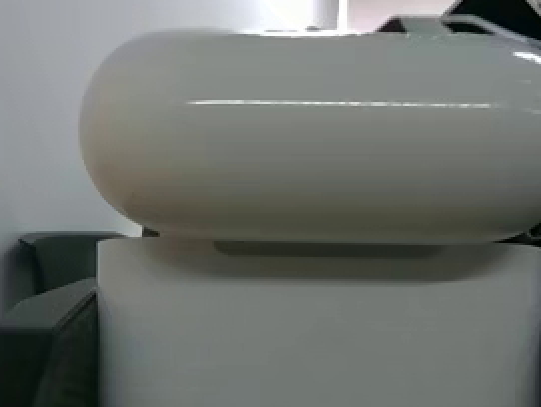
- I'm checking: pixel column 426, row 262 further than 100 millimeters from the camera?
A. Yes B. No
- B. No
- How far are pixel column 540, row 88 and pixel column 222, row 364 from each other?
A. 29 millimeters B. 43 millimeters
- B. 43 millimeters
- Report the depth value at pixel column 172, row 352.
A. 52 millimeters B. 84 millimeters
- B. 84 millimeters
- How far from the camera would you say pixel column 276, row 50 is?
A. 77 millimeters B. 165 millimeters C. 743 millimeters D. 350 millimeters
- A. 77 millimeters
